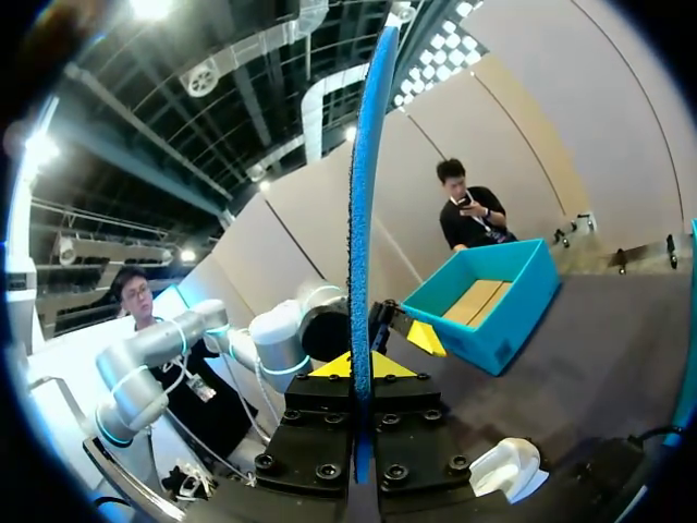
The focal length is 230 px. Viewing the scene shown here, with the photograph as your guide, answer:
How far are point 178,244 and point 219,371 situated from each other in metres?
5.752

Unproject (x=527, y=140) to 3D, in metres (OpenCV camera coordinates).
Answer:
(1.503, -1.176, 1.462)

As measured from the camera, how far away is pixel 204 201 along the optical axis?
183.48 inches

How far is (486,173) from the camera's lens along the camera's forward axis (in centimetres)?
169.2

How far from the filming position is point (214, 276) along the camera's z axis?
1.746m

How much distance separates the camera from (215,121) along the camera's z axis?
10.997 feet

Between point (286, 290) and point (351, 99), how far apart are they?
18.058 ft

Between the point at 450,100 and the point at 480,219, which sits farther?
the point at 450,100

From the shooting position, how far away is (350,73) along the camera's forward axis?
364.9 centimetres

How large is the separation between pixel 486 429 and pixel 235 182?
22.409 feet

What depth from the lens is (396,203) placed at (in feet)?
6.101

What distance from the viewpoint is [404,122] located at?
1.685 metres

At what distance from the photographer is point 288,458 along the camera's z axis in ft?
0.154

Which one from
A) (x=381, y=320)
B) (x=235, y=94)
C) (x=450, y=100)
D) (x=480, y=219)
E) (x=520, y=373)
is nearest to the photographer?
(x=381, y=320)

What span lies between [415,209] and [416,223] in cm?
12.1

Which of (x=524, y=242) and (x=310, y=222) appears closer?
(x=524, y=242)

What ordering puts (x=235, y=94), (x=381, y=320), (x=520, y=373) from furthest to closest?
(x=235, y=94) → (x=520, y=373) → (x=381, y=320)

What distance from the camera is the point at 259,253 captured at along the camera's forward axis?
1.659 metres

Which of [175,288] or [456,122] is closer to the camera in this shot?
[175,288]

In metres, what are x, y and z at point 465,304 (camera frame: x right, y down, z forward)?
(0.335, 0.121, 0.701)

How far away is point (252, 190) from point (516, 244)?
6.504 metres

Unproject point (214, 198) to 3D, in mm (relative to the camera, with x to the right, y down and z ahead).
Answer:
(-4112, -1894, 5115)

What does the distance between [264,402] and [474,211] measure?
2294mm
